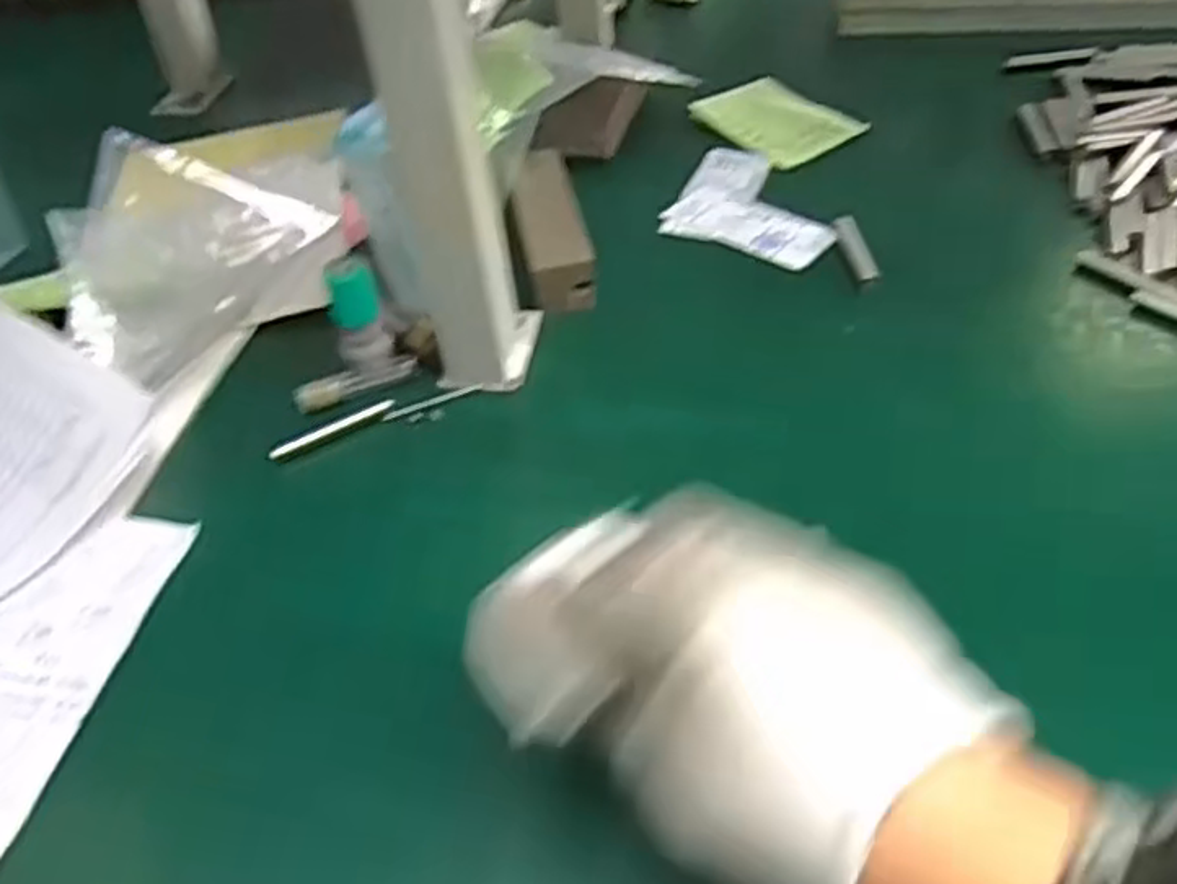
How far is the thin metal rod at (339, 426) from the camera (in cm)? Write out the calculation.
Opposite edges: (268, 458), (394, 404)
Actual span ≈ 6.4 cm
Span in pixels = √((394 - 268)² + (458 - 404)²) = 137 px
Focal length ≈ 1020 px
Distance from the camera = focal length × actual span / span in pixels = 1020 × 6.4 / 137 = 47.6 cm
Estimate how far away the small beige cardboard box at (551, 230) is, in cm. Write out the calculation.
Opposite edges: (531, 151), (578, 310)
Actual span ≈ 9.0 cm
Span in pixels = √((578 - 531)² + (310 - 151)²) = 166 px
Distance from the camera = focal length × actual span / span in pixels = 1020 × 9.0 / 166 = 55.3 cm
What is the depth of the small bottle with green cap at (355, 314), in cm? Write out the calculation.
Opposite edges: (341, 258), (374, 373)
Actual span ≈ 5.7 cm
Span in pixels = √((374 - 341)² + (373 - 258)²) = 120 px
Distance from the camera = focal length × actual span / span in pixels = 1020 × 5.7 / 120 = 48.5 cm
